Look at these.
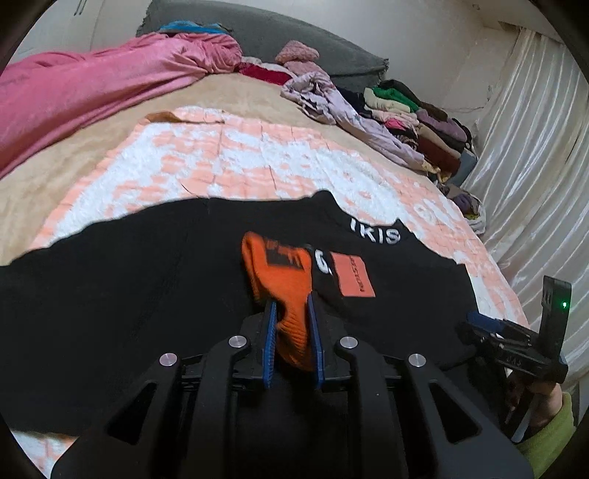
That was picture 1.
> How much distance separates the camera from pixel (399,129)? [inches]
54.0 inches
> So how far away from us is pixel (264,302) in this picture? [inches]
4.9 inches
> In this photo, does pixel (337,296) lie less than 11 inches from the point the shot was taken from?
yep
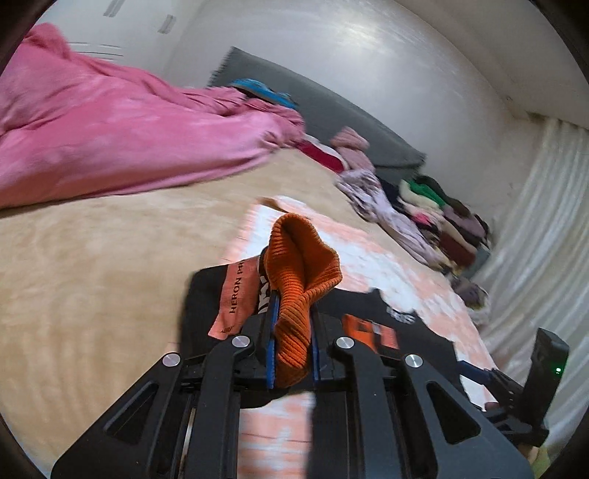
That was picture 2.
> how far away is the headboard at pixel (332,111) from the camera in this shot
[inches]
70.1 inches
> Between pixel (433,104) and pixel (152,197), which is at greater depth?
pixel (433,104)
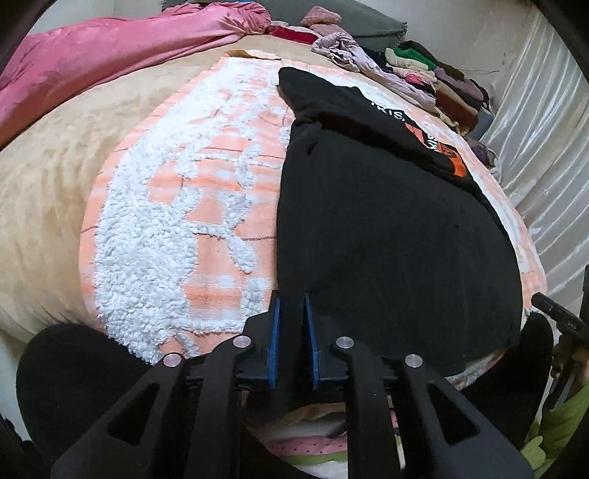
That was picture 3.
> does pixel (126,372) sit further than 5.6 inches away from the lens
nope
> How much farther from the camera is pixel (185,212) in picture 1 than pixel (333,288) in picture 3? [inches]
1.3 inches
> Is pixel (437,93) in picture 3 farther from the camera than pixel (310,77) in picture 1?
yep
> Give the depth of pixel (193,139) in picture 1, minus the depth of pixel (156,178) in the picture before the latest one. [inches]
-2.9 inches
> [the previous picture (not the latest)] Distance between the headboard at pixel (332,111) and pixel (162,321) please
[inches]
82.2 inches
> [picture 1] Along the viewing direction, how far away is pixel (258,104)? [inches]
24.4 inches
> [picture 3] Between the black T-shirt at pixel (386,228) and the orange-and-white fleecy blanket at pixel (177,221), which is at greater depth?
the black T-shirt
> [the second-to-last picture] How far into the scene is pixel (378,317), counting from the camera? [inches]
14.4 inches
